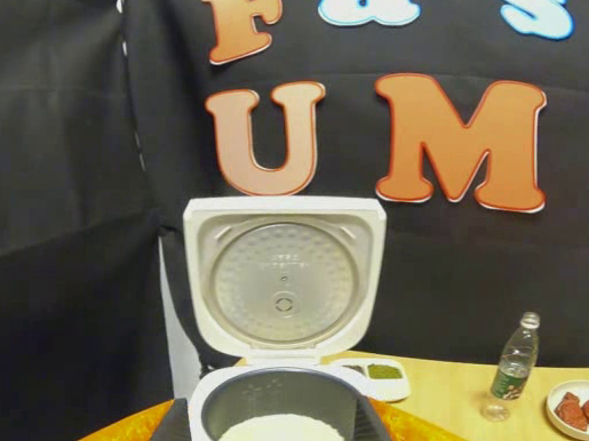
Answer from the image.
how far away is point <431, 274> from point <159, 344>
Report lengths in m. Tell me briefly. Point <431, 274> lies at a distance from point <159, 344> of about 0.89 m.
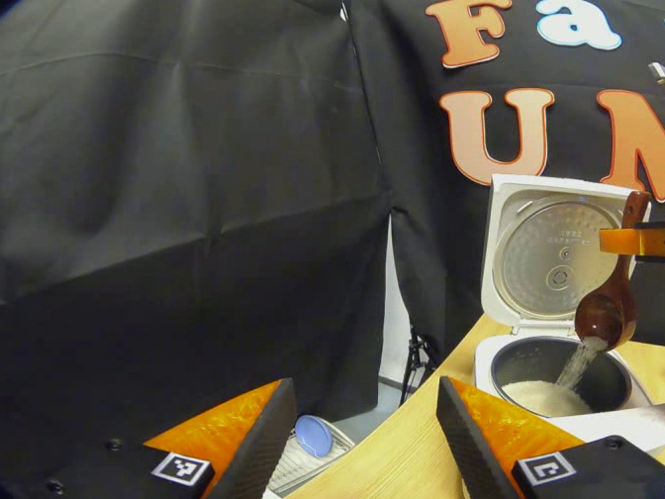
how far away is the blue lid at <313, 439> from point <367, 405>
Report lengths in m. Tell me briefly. The blue lid at <313, 439> lies at a distance from point <367, 405> of about 0.33 m.
